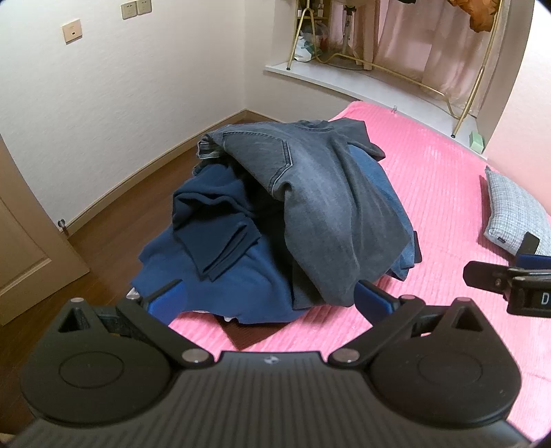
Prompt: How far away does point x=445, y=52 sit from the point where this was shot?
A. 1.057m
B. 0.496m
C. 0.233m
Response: A. 1.057m

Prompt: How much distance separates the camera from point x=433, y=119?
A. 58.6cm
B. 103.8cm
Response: B. 103.8cm

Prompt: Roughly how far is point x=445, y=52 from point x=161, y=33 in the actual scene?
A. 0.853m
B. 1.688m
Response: B. 1.688m

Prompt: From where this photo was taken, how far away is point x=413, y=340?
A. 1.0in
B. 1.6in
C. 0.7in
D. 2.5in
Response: D. 2.5in

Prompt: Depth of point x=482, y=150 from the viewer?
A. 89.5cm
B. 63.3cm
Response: A. 89.5cm

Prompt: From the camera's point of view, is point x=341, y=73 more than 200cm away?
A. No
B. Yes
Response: A. No

